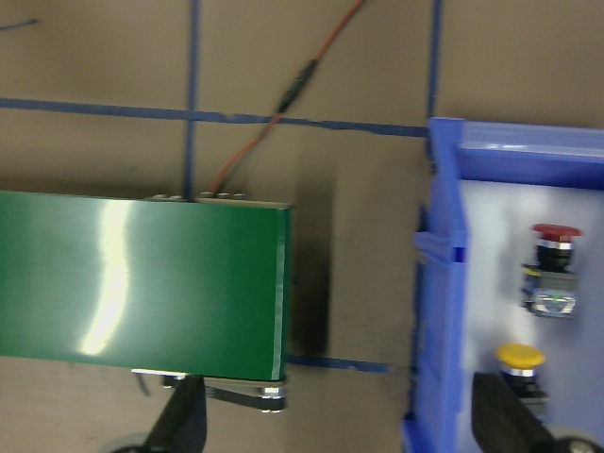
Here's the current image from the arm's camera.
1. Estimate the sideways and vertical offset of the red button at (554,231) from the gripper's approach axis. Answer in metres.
Go 0.207 m to the right and 0.033 m up.
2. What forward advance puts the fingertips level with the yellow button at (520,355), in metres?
About 0.219 m.
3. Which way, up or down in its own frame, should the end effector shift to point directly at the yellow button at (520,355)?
It's down.
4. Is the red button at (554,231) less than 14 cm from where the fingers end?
no
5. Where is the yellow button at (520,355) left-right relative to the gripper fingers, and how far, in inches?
Looks like 7.0 in to the right.
